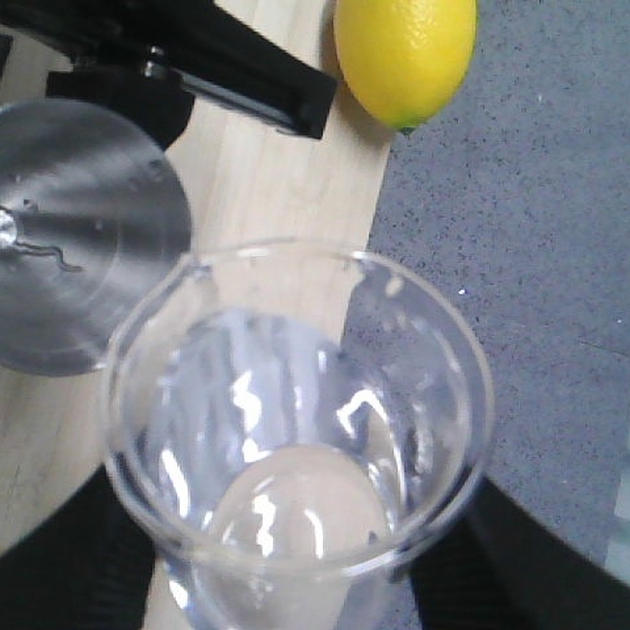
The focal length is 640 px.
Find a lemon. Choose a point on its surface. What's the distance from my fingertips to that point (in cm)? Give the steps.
Where the fingertips would meet: pixel (296, 476), depth ≈ 11.7 cm
Lemon: pixel (402, 49), depth ≈ 28.0 cm
Ahead = object depth - fingertip depth = 28.0 - 11.7 = 16.3 cm
Right of the fingertips ≈ 4.7 cm
Down from the fingertips ≈ -14.1 cm
Distance = √(ahead² + right² + down²) = √(16.3² + 4.7² + (-14.1)²) = 22.1 cm
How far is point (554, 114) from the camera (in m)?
0.45
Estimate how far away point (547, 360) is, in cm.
47.3
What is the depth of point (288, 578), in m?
0.09
